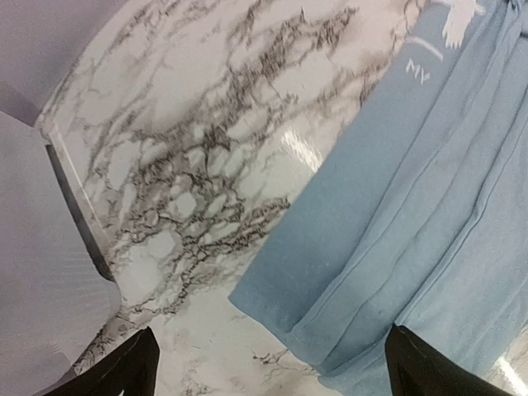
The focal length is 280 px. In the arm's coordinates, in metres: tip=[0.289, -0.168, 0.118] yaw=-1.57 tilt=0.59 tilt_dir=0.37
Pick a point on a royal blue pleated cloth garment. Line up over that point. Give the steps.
Royal blue pleated cloth garment: at (406, 234)
Going straight down, the gripper lands at: (308, 289)
Offset right in the image: about 0.076 m
Offset up in the image: about 0.039 m
Image right, in the arm's axes = (cos(yaw), sin(yaw)) = (cos(-1.57), sin(-1.57)) = (0.001, -1.000)
Image up, in the arm's axes = (-sin(yaw), cos(yaw)) = (1.000, 0.001)
Move = offset right * image right + offset up * image up = 0.076 * (0.001, -1.000) + 0.039 * (1.000, 0.001) = (0.039, -0.076) m
New position = tip + move = (0.289, -0.168) + (0.039, -0.076) = (0.328, -0.244) m
Length of the move = sqrt(0.039^2 + (-0.076)^2) = 0.085 m
Lined up to begin with (within 0.02 m)? 0.085 >= 0.02, so no
